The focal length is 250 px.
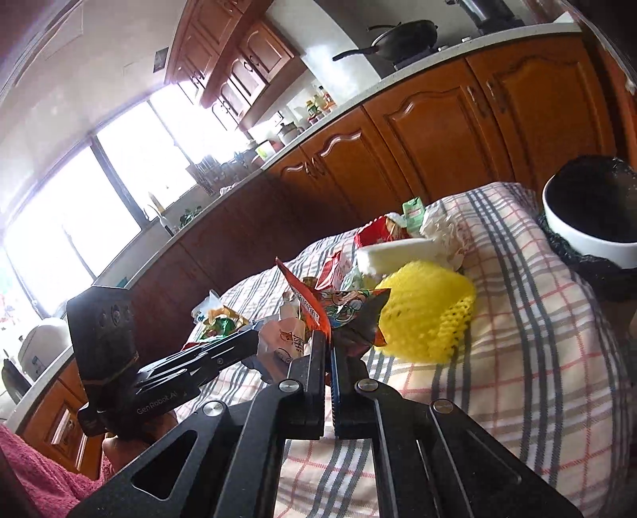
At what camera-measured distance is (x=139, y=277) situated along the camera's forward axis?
1.098 metres

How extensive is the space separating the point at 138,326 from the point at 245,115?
1.645 m

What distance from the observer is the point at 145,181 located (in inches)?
60.35

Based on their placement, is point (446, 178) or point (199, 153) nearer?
point (446, 178)

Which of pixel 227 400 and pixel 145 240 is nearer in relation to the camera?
pixel 227 400

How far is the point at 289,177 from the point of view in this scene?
1371mm

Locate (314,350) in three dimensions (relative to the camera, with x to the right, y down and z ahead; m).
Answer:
(-0.004, 0.035, 0.106)

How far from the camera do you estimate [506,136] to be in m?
0.527

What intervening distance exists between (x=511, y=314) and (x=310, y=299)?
0.606 feet

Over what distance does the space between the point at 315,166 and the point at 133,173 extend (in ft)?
5.261

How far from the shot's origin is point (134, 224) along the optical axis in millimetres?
1507

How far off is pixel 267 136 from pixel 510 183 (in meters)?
2.131

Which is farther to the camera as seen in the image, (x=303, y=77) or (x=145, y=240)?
(x=145, y=240)

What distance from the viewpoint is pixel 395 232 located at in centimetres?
30.8

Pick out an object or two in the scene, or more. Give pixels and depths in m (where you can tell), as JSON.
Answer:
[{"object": "bin", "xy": [589, 223]}, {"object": "orange snack wrapper", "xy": [307, 299], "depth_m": 0.144}, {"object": "yellow foam net", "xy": [426, 315]}]

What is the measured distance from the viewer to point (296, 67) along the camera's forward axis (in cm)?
113.4

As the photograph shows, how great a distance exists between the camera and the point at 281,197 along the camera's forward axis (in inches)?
61.40

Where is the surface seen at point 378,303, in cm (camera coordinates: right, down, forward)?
(3.3, 1.8, 14.3)
